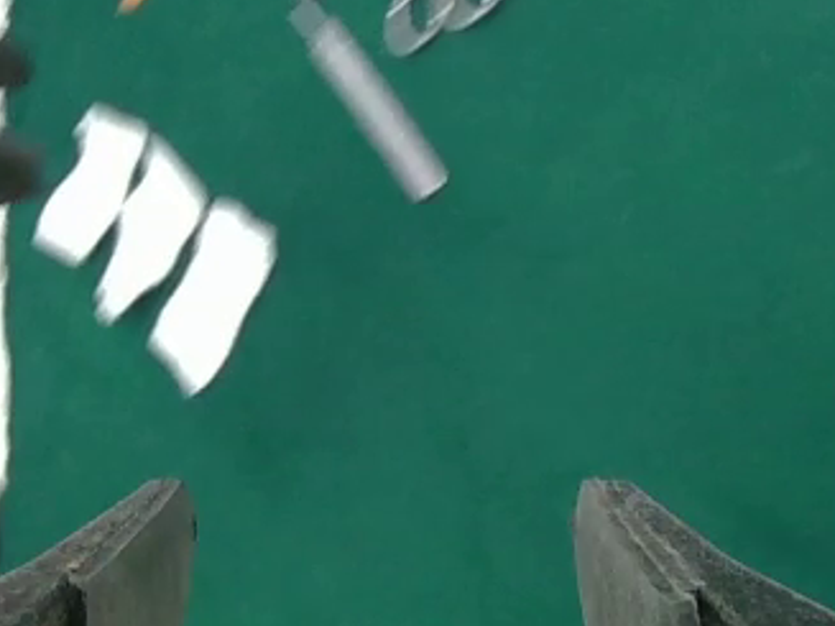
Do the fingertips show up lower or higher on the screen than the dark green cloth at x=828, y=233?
lower

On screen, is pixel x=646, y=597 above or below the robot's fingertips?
below

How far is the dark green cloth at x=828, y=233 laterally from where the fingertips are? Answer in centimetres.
right 11.1 centimetres

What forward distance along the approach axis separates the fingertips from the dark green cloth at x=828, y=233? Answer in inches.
4.2 inches

